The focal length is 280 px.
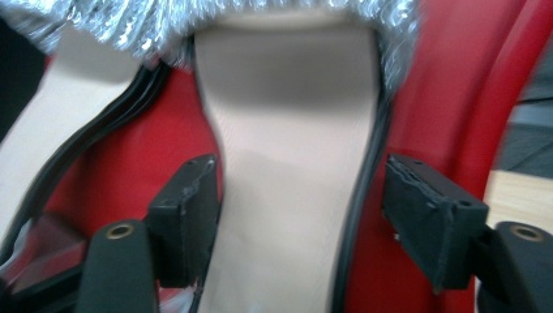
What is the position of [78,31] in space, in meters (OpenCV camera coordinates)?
(-0.130, -0.082, 0.186)

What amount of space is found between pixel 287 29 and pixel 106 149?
14.4cm

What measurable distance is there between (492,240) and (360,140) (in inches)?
1.94

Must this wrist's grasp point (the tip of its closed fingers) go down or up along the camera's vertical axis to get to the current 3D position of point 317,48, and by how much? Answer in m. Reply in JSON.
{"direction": "up", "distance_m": 0.047}

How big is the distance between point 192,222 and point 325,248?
0.176ft

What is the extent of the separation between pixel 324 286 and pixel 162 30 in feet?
0.481

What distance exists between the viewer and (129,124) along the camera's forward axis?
181mm

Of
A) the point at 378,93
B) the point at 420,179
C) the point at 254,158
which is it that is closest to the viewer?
the point at 420,179

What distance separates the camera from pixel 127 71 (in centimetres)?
17.4

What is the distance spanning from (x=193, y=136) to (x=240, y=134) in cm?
4.2

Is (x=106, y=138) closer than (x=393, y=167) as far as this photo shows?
No

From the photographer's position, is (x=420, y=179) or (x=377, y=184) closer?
(x=420, y=179)

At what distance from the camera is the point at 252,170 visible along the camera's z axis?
12.6 centimetres

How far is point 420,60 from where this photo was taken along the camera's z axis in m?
0.093

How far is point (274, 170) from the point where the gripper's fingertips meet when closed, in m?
0.012

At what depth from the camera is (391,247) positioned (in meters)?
0.098

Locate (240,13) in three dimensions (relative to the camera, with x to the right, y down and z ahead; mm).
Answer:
(-15, -60, 118)

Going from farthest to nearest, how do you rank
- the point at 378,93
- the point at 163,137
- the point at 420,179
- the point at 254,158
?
the point at 163,137, the point at 254,158, the point at 378,93, the point at 420,179

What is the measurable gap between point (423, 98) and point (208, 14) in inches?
3.87

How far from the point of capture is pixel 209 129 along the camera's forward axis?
159 mm

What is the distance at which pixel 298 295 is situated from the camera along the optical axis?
0.358 feet

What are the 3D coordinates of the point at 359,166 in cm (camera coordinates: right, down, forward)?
(2.9, 0.4, 10.0)

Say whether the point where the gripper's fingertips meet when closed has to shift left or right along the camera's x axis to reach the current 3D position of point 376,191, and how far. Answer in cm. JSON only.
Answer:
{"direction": "right", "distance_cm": 2.7}

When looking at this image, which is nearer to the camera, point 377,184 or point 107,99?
point 377,184

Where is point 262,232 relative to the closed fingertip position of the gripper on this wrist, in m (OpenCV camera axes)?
(-0.014, 0.025, 0.006)

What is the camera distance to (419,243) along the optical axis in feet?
0.244

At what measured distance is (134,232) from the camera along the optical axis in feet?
0.205
